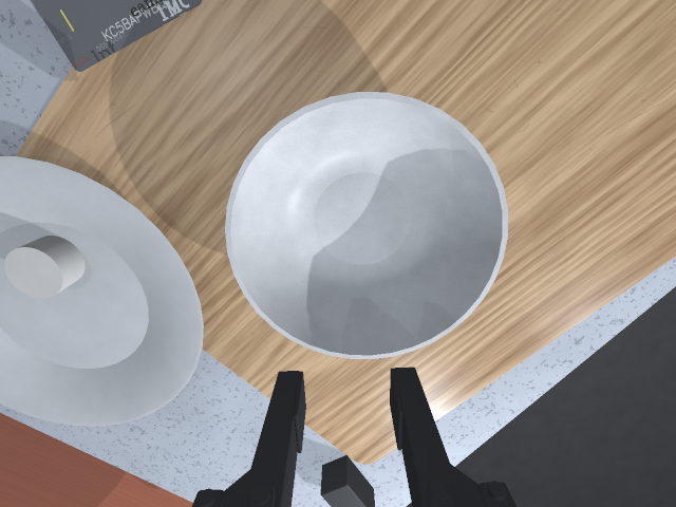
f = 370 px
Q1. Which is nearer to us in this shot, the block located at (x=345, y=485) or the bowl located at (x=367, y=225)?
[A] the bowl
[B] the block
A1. A

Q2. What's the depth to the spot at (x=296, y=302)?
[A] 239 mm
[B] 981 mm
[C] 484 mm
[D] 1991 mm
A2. A

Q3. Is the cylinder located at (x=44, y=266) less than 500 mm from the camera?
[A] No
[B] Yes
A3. B

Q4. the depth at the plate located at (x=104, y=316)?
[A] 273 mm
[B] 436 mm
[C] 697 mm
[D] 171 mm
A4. A

